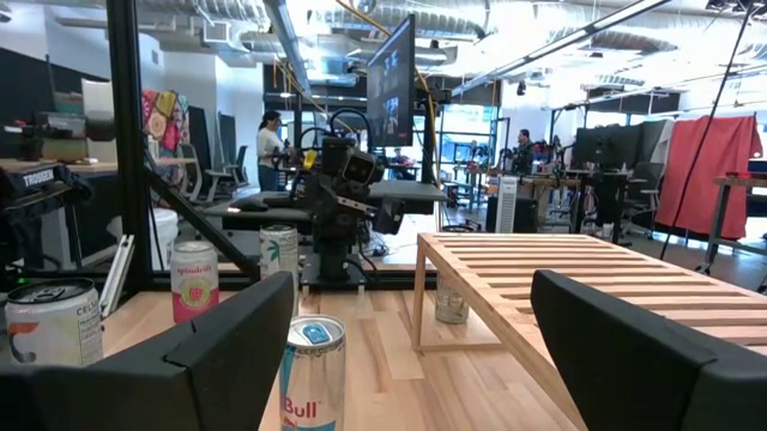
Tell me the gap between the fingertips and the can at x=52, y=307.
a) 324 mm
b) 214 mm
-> a
